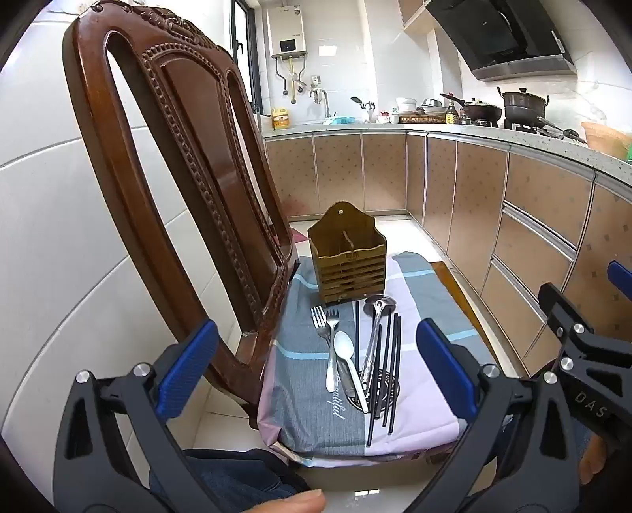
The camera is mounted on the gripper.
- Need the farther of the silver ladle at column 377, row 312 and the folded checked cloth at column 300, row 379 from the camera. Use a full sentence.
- Given the silver ladle at column 377, row 312 and the folded checked cloth at column 300, row 379, the farther one from the lens is the silver ladle.
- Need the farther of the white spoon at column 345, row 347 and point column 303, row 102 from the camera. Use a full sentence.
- Given the white spoon at column 345, row 347 and point column 303, row 102, the farther one from the lens is point column 303, row 102.
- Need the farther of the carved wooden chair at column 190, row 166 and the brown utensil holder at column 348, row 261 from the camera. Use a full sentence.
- Given the carved wooden chair at column 190, row 166 and the brown utensil holder at column 348, row 261, the farther one from the lens is the brown utensil holder.
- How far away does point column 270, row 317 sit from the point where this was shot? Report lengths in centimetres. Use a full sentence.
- The estimated depth of point column 270, row 317 from the camera is 39.5 cm.
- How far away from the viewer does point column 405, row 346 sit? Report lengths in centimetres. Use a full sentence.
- In camera coordinates, point column 405, row 346 has a depth of 39.3 cm.
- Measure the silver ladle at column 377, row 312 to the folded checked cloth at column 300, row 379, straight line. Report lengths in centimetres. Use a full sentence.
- Going straight from the silver ladle at column 377, row 312 to the folded checked cloth at column 300, row 379 covers 20.2 cm.
